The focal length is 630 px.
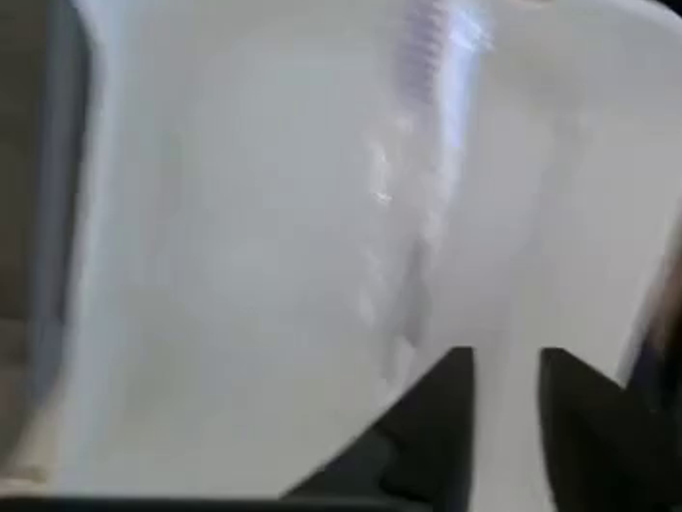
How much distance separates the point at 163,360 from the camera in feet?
0.785

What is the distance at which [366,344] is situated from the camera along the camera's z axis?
0.237 meters

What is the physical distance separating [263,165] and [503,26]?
9.2 cm

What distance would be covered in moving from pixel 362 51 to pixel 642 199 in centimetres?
10.5

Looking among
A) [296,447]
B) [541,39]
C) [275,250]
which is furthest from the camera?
[296,447]

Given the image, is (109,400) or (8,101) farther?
(109,400)

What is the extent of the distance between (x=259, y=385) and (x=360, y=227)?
7.2 centimetres

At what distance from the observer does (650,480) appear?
0.057m

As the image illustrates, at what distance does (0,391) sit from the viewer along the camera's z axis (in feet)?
0.797

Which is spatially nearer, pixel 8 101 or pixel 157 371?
pixel 8 101

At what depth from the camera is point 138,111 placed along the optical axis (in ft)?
0.698

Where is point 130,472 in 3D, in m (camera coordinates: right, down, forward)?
(-0.079, 0.083, 0.253)

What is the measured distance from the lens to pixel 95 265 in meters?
0.229

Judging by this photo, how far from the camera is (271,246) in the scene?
226 millimetres

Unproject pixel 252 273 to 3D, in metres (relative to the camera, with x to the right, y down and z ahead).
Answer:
(-0.030, 0.006, 0.229)

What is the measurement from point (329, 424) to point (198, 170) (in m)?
0.107

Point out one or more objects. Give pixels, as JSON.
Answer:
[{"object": "clear toothbrush", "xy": [412, 145]}]

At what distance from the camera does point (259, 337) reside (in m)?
0.236
